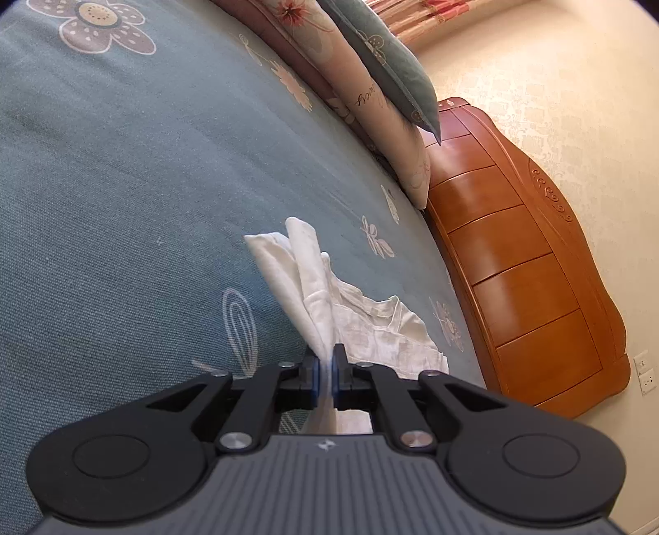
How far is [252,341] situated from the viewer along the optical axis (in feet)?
0.600

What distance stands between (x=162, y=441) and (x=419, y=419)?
6.3cm

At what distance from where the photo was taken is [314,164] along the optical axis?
0.425 meters

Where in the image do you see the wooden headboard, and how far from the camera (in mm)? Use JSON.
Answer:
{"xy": [527, 263], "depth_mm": 1019}

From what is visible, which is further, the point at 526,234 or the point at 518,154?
the point at 518,154

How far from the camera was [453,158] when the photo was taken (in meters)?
1.304

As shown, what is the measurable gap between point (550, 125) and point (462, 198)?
74.1 cm

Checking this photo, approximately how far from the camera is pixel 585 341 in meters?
0.821

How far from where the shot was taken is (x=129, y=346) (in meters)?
0.113

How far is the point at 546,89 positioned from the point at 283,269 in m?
1.943

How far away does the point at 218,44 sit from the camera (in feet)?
1.087

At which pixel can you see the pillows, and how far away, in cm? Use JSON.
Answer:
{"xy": [370, 94], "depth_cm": 71.7}

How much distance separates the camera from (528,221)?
107.2 centimetres

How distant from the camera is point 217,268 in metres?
0.184

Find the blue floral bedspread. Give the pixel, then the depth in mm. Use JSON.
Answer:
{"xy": [123, 197], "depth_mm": 138}

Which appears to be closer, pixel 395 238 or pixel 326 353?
pixel 326 353

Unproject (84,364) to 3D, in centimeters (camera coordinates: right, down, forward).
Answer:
(-9.9, 3.5, 9.0)

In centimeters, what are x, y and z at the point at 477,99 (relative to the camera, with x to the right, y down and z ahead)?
(88.7, -105.8, 143.0)

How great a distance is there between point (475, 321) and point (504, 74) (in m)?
1.564

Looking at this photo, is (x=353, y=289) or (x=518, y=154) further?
(x=518, y=154)
